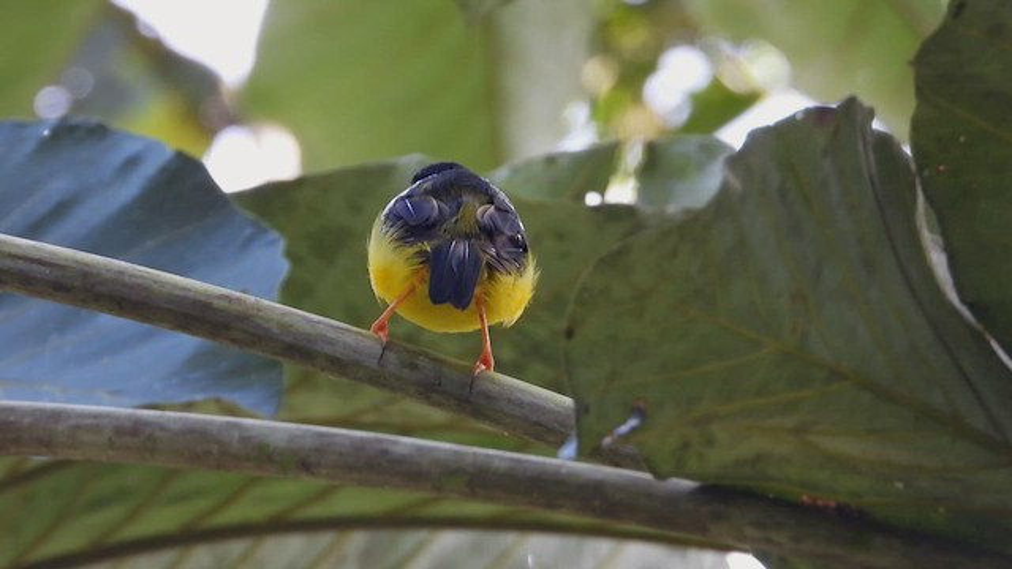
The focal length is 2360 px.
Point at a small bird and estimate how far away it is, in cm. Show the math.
Location: (451, 256)
Edges: (418, 171), (494, 367)
Size in the image = √((494 - 418)² + (367 - 171)²) = 210 px
Real size ≈ 6.8 cm
Depth = focal length × real size / size in the image = 2360 × 6.8 / 210 = 76.4 cm
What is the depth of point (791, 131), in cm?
60.8
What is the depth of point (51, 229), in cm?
77.9
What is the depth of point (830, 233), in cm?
60.9
